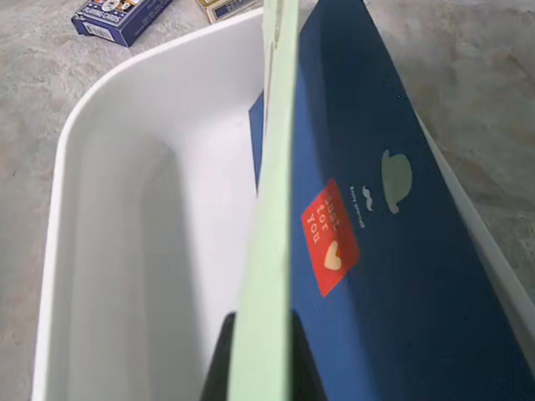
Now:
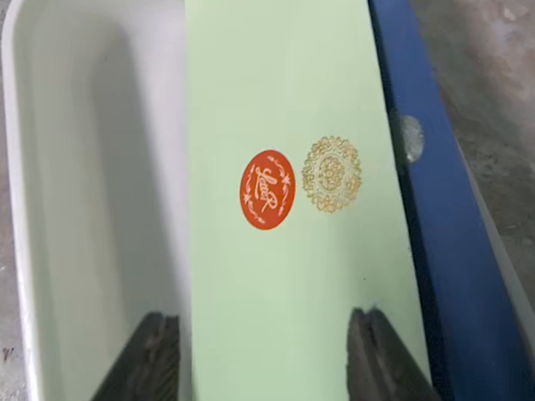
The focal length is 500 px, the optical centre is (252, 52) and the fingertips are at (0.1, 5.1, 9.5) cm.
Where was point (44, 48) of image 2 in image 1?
[94, 163]
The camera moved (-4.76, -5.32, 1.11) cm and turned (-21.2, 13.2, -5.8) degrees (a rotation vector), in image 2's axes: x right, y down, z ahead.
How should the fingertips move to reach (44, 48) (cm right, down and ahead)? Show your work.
In image 1: (94, 163)
Lens distortion: small, but non-square pixels can throw off triangulation
Depth by eye ≈ 23.1 cm
Right of the camera = (x - centre x) * depth / focal length = (44 - 252) * 23.1 / 500 = -9.6 cm
Down from the camera = (y - centre y) * depth / focal length = (48 - 52) * 23.1 / 500 = -0.2 cm
From the fingertips = (right, down, depth) - fingertips = (-9.6, -0.2, 23.1) - (0.1, 5.1, 9.5) = (-9.7, -5.3, 13.6) cm
Between the fingers? no
